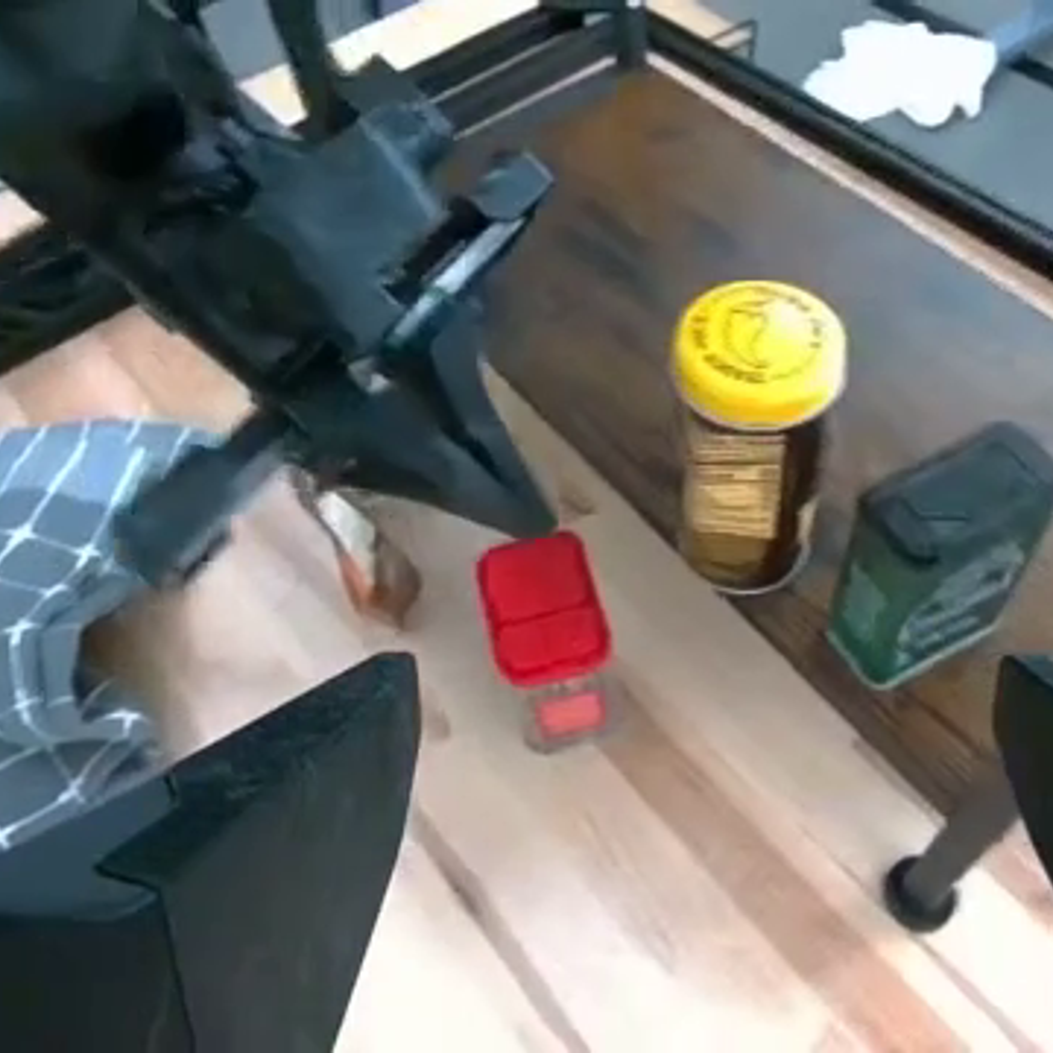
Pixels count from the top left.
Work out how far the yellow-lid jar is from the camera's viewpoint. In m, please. The depth is 0.282 m.
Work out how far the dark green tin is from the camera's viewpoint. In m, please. The depth is 0.260 m.
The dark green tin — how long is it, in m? It comes to about 0.097 m.
